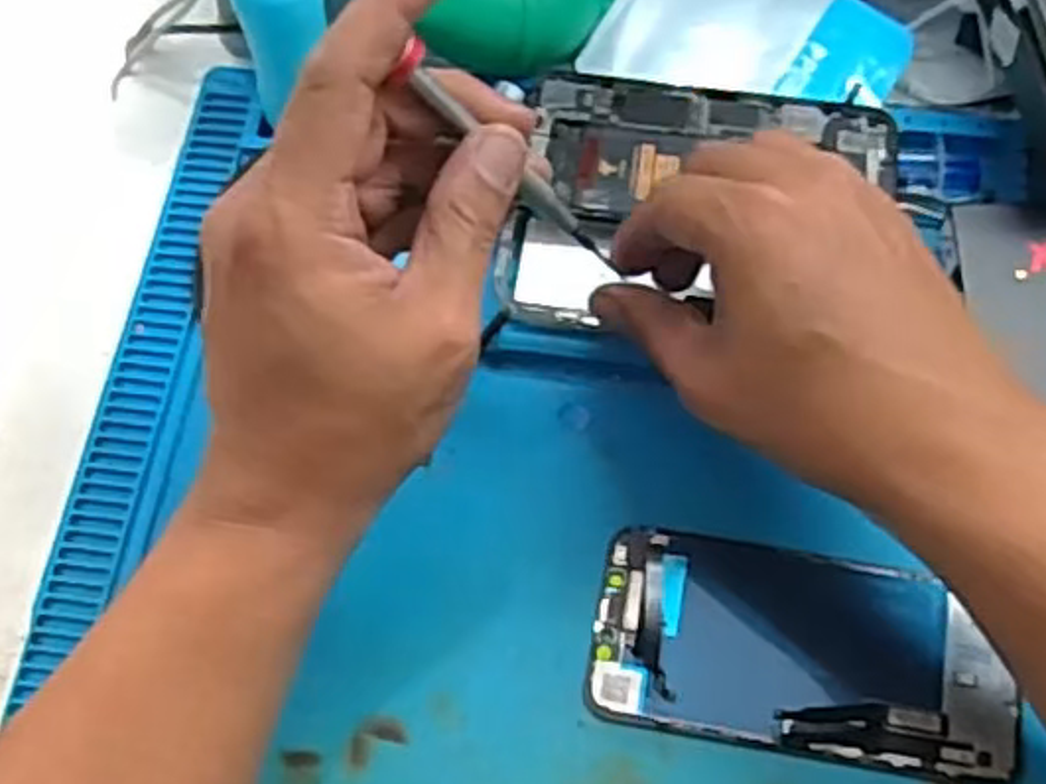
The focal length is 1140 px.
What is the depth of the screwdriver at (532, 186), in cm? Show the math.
Edges: (405, 48), (608, 267)
Actual size across the view ≈ 9.5 cm
Size in the image = √((608 − 405)² + (267 − 48)²) = 299 px
Distance = focal length × actual size / size in the image = 1140 × 9.5 / 299 = 36.2 cm
